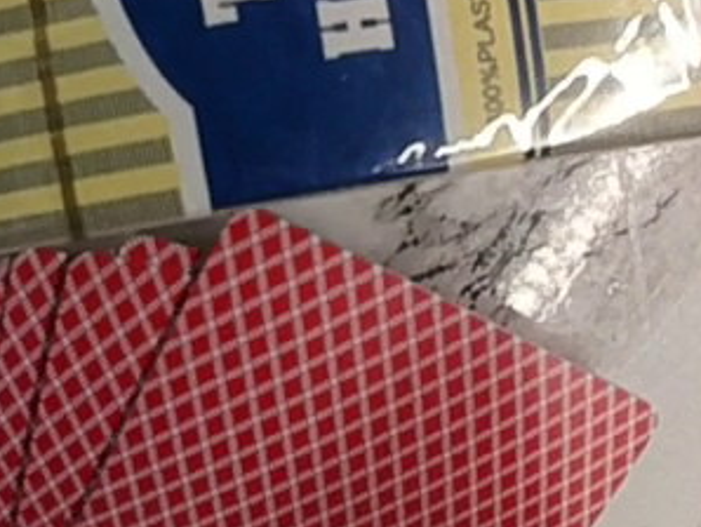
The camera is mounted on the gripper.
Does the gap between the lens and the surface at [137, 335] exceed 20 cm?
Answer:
no
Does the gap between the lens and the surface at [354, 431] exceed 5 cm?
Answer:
yes
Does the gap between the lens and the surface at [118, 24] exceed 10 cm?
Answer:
no
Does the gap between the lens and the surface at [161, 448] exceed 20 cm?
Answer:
no
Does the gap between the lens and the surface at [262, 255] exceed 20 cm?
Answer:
no
